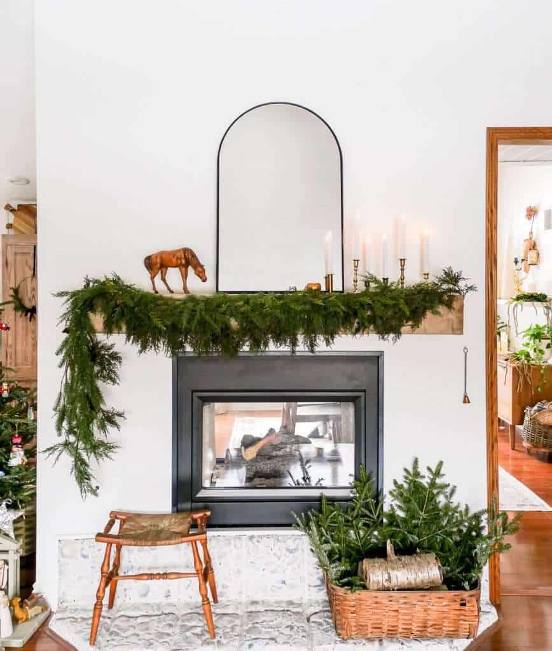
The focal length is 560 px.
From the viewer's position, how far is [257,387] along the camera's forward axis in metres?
2.54

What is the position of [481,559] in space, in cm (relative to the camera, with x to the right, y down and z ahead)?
(84, 95, 226)

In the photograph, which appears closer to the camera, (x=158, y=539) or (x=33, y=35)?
(x=158, y=539)

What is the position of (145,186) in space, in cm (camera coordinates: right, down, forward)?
(-59, -63, 253)

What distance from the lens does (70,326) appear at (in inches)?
90.1

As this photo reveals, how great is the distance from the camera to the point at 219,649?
2.17 metres

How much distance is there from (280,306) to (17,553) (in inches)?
62.3

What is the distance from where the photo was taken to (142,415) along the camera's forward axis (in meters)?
2.53

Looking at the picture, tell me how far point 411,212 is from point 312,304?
0.70m

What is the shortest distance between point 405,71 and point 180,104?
1.03m

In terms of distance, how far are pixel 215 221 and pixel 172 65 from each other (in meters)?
0.73

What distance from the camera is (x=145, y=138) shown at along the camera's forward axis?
8.28 feet

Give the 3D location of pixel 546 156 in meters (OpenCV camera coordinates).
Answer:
(2.02, -1.26, 4.14)

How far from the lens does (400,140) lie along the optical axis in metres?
2.53

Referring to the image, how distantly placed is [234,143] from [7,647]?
2.32 m

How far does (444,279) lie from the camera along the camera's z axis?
7.90ft

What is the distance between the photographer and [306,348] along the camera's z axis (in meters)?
2.50

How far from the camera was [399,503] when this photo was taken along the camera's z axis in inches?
99.7

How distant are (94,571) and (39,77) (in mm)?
2238
